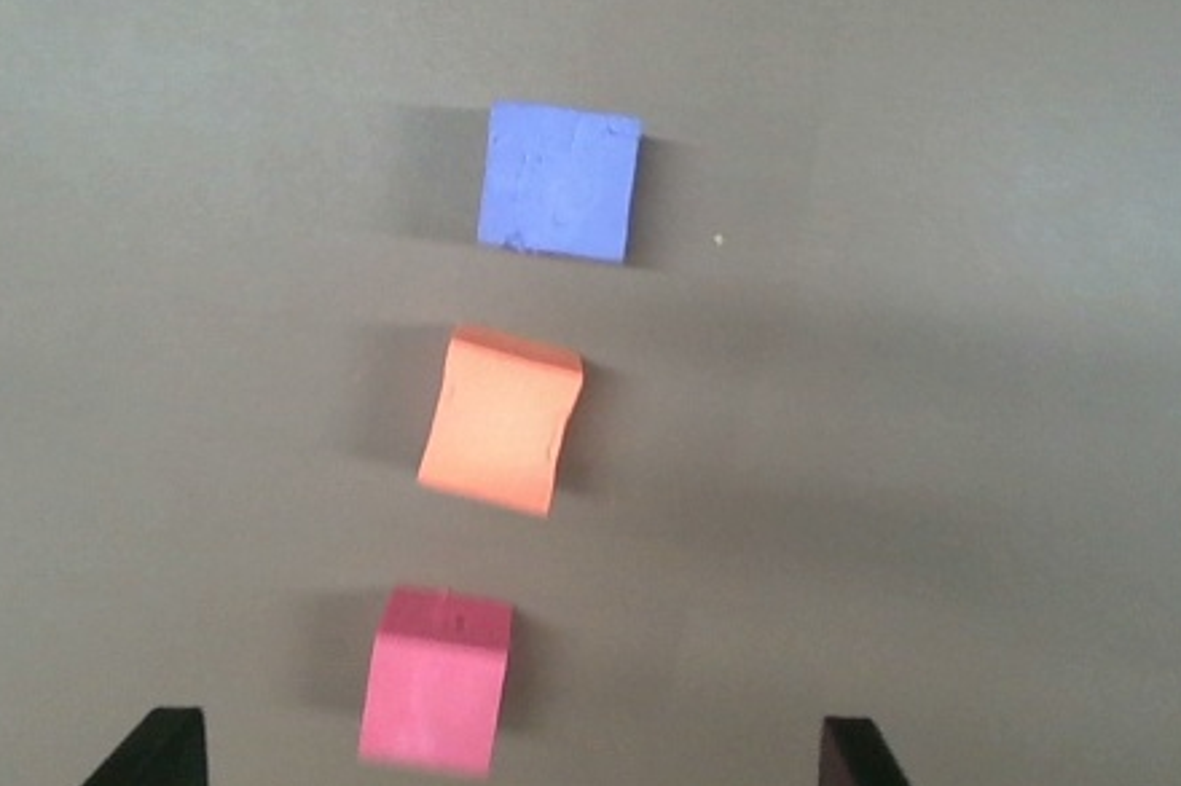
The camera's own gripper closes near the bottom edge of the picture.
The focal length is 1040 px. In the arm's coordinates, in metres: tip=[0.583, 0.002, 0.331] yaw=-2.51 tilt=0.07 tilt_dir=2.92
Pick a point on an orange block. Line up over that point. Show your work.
Orange block: at (508, 390)
Where the gripper would land: (527, 431)
Error right in the image ~ -0.007 m
Error up in the image ~ 0.019 m
Image right, in the arm's axes = (cos(yaw), sin(yaw)) = (cos(-2.51), sin(-2.51)) = (-0.807, -0.590)
Image up, in the arm's axes = (-sin(yaw), cos(yaw)) = (0.590, -0.807)
Move = error right * image right + error up * image up = -0.007 * (-0.807, -0.590) + 0.019 * (0.590, -0.807) = (0.017, -0.011) m
Target = tip + move = (0.583, 0.002) + (0.017, -0.011) = (0.600, -0.009) m
Distance to move = sqrt(0.017**2 + (-0.011)**2) = 0.02025 m
Lined up to begin with (within 0.02 m)? 0.02025 >= 0.02, so no
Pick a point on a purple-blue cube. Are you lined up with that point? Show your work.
Purple-blue cube: at (562, 167)
Where the gripper would land: (527, 431)
Error right in the image ~ 0.017 m
Error up in the image ~ 0.113 m
Image right, in the arm's axes = (cos(yaw), sin(yaw)) = (cos(-2.51), sin(-2.51)) = (-0.807, -0.590)
Image up, in the arm's axes = (-sin(yaw), cos(yaw)) = (0.590, -0.807)
Move = error right * image right + error up * image up = 0.017 * (-0.807, -0.590) + 0.113 * (0.590, -0.807) = (0.053, -0.101) m
Target = tip + move = (0.583, 0.002) + (0.053, -0.101) = (0.636, -0.099) m
Distance to move = sqrt(0.053**2 + (-0.101)**2) = 0.114 m
Lined up (within 0.02 m)? 0.114 >= 0.02, so no
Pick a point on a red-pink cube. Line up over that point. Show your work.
Red-pink cube: at (438, 666)
Where the gripper would land: (527, 431)
Error right in the image ~ -0.042 m
Error up in the image ~ -0.105 m
Image right, in the arm's axes = (cos(yaw), sin(yaw)) = (cos(-2.51), sin(-2.51)) = (-0.807, -0.590)
Image up, in the arm's axes = (-sin(yaw), cos(yaw)) = (0.590, -0.807)
Move = error right * image right + error up * image up = -0.042 * (-0.807, -0.590) + (-0.105) * (0.590, -0.807) = (-0.028, 0.110) m
Target = tip + move = (0.583, 0.002) + (-0.028, 0.110) = (0.555, 0.112) m
Distance to move = sqrt((-0.028)**2 + 0.110**2) = 0.114 m
Lined up to begin with (within 0.02 m)? 0.114 >= 0.02, so no
